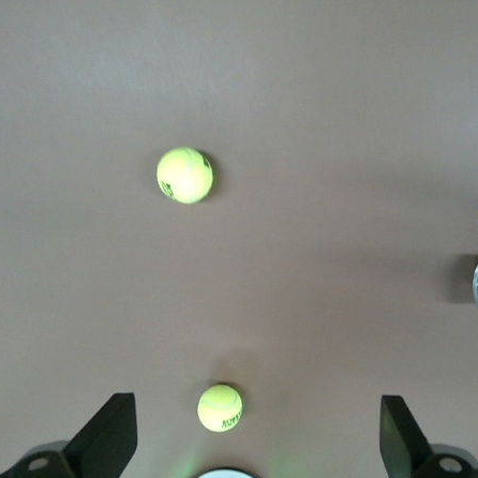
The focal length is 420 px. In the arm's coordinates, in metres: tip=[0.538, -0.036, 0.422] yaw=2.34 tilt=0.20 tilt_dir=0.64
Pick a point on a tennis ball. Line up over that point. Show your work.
Tennis ball: at (184, 170)
Going straight down, the gripper lands at: (284, 219)
Error right in the picture ≈ -0.121 m
Error up in the picture ≈ 0.071 m
Picture right, in the arm's axes = (cos(yaw), sin(yaw)) = (cos(2.34), sin(2.34)) = (-0.696, 0.718)
Picture up, in the arm's axes = (-sin(yaw), cos(yaw)) = (-0.718, -0.696)
Move = error right · picture right + error up · picture up = -0.121 · (-0.696, 0.718) + 0.071 · (-0.718, -0.696) = (0.033, -0.136) m
New position = tip + move = (0.538, -0.036) + (0.033, -0.136) = (0.571, -0.172) m
Distance to move = √(0.033² + (-0.136)²) = 0.140 m
Lined up already (within 0.02 m)? 0.140 ≥ 0.02, so no
